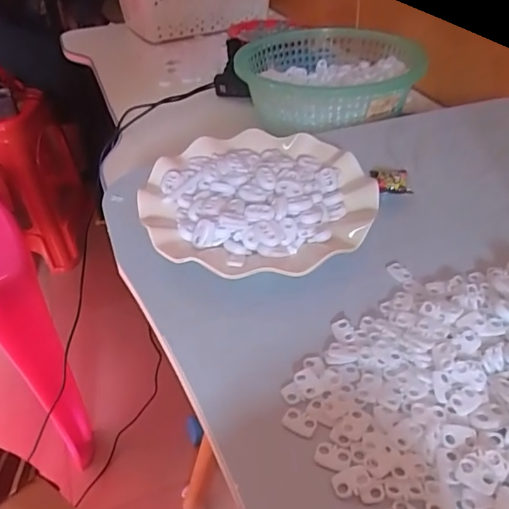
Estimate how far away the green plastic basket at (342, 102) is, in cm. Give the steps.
Opposite edges: (234, 72), (428, 59)
Real size ≈ 23.7 cm
Apparent size = √((428 - 234)² + (72 - 59)²) = 194 px
Focal length ≈ 510 px
Distance from the camera = focal length × real size / apparent size = 510 × 23.7 / 194 = 62.3 cm
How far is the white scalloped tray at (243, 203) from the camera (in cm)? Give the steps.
Opposite edges: (138, 206), (378, 200)
Real size ≈ 18.6 cm
Apparent size = √((378 - 138)² + (206 - 200)²) = 240 px
Distance from the camera = focal length × real size / apparent size = 510 × 18.6 / 240 = 39.5 cm
